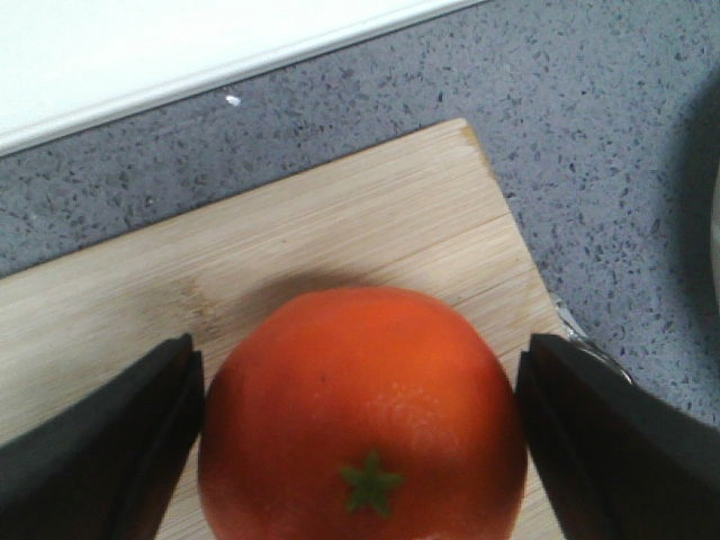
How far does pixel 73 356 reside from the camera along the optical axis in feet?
0.465

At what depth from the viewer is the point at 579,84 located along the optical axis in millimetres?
206

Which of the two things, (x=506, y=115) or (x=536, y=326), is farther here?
(x=506, y=115)

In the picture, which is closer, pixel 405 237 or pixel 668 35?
pixel 405 237

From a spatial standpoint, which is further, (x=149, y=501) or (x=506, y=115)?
(x=506, y=115)

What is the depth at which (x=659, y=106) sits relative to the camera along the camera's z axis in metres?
0.211

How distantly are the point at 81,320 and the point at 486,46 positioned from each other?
0.522 feet

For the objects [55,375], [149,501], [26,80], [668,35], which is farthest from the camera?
[668,35]

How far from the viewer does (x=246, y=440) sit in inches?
3.65

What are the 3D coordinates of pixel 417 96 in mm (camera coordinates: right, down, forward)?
(20, -51, 191)

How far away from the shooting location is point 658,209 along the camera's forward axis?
20.3 cm

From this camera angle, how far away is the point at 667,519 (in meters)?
0.068

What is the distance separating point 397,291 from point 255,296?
2.05 inches

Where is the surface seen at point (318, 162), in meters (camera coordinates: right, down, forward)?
(-0.014, -0.027, 0.177)

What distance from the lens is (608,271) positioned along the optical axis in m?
0.194

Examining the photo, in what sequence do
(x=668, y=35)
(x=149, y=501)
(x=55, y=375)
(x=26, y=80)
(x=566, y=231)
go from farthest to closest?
(x=668, y=35)
(x=566, y=231)
(x=26, y=80)
(x=55, y=375)
(x=149, y=501)

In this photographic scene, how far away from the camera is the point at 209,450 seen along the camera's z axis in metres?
0.100

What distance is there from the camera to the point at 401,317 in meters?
0.103

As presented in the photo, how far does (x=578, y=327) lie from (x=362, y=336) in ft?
0.375

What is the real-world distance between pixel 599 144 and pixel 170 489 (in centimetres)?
17.9

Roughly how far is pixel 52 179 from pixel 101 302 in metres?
0.043

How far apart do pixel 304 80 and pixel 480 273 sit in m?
0.085

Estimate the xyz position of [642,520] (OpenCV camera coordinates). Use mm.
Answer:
(37, 36, 73)
